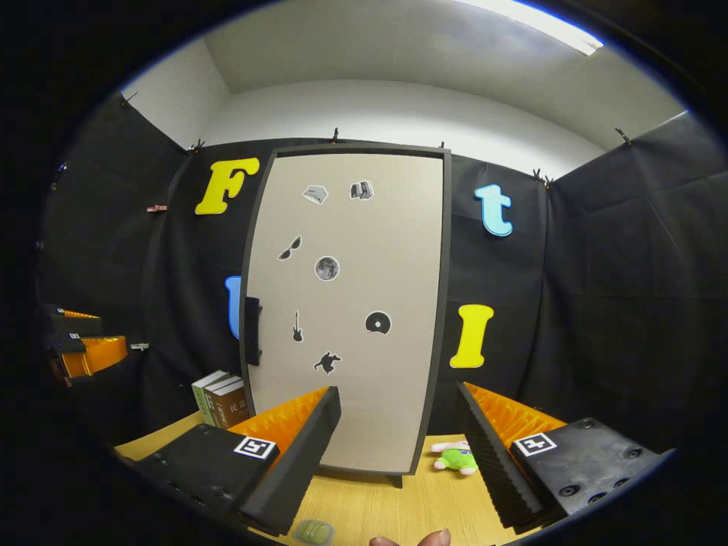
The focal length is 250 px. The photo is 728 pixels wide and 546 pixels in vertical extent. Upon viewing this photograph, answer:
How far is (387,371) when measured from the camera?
40.4cm

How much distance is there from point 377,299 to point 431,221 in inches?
7.48

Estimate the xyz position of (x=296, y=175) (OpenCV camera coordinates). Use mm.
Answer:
(-151, -238, 476)

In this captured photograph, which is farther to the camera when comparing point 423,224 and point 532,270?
point 532,270

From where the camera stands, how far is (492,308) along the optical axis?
0.94 m

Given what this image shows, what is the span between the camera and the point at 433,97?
1113 millimetres

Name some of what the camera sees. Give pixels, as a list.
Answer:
- counter (392, 508)

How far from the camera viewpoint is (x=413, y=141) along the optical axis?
3.537 feet

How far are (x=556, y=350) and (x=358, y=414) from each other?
0.86 m

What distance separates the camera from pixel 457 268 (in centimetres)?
98.3

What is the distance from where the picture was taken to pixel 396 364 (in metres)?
0.40

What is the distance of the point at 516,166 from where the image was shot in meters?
1.09

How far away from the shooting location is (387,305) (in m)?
0.42

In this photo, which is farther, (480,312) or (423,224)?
(480,312)

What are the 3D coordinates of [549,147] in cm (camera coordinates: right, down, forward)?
(128.3, -105.6, 113.4)

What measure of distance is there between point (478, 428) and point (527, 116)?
2.15 m

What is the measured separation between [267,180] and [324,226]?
7.98 inches

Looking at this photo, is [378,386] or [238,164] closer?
[378,386]
